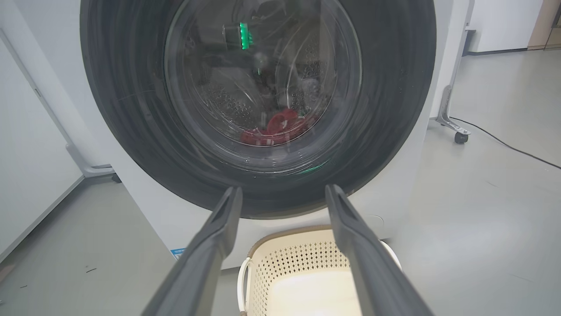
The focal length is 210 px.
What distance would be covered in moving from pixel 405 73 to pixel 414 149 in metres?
0.135

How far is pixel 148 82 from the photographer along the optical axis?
0.276m

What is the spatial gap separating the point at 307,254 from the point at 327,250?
0.045m

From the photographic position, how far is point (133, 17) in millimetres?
231

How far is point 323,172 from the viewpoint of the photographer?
373mm

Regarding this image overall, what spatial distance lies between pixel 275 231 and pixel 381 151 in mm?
258

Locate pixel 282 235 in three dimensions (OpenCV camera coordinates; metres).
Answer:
(0.004, 0.142, 0.440)

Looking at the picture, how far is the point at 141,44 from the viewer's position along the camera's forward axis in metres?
0.251

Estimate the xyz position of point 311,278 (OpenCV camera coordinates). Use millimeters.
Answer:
(71, 255, 482)

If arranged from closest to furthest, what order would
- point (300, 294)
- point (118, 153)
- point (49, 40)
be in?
point (49, 40)
point (118, 153)
point (300, 294)

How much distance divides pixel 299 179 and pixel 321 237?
15.3 centimetres

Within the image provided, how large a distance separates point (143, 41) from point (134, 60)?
0.025m

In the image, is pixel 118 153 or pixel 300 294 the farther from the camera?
pixel 300 294

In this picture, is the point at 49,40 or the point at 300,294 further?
the point at 300,294

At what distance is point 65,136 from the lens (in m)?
0.863

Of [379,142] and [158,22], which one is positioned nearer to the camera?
[158,22]

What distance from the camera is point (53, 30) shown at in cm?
23.5

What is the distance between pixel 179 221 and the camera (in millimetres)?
411

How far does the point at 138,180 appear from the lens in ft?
1.161

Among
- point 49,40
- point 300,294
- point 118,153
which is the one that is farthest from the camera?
point 300,294

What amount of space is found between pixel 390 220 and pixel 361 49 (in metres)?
0.359

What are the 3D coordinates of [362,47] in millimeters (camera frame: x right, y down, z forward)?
(111, -162, 285)

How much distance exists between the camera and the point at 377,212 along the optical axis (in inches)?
17.62
